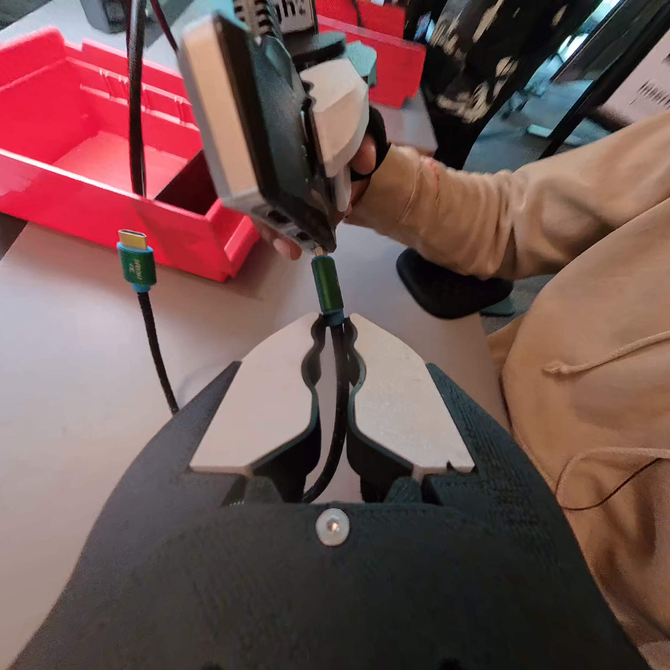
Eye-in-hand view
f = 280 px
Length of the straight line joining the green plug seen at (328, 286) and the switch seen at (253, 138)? 2.5 inches
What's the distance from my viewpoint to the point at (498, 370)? 14.8 inches
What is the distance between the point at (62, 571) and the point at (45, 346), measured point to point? 7.3 inches
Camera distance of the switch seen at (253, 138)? 2.6 inches
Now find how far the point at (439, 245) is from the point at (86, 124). 19.7 inches
